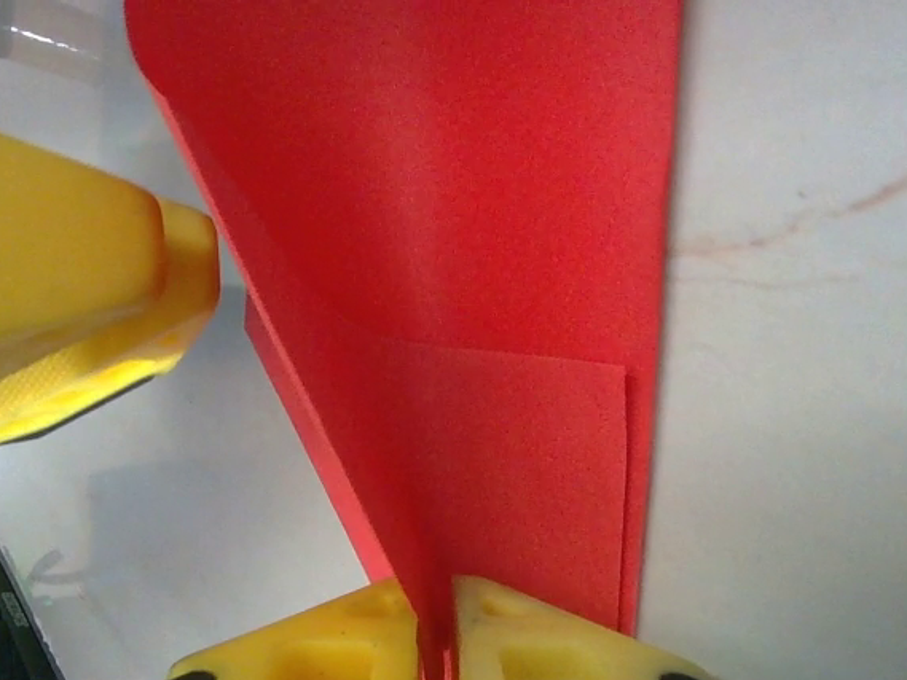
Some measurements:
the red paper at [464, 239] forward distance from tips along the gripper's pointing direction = 1.0 inches
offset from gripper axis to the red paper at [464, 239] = right by 0.1 inches; up by 1.9 inches
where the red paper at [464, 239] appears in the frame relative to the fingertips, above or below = above
